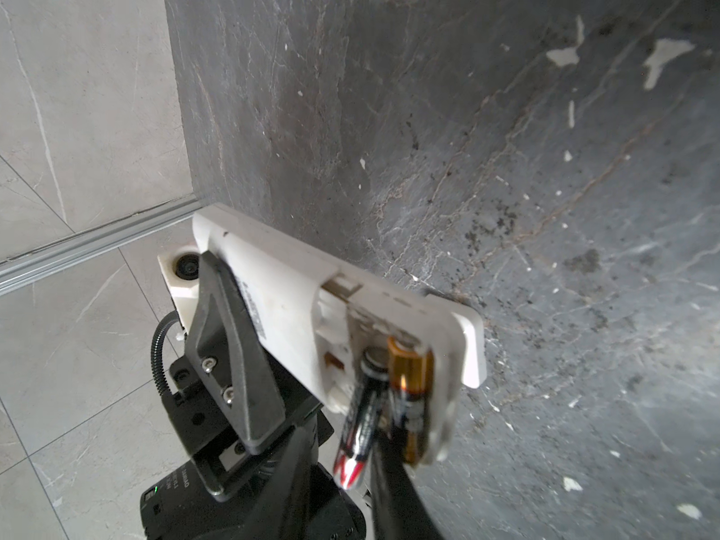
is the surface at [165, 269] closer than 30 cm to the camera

yes

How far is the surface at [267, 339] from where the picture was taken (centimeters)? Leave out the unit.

11.9

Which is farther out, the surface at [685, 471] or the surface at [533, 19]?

surface at [685, 471]

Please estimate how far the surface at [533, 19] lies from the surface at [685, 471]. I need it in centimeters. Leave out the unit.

17.5

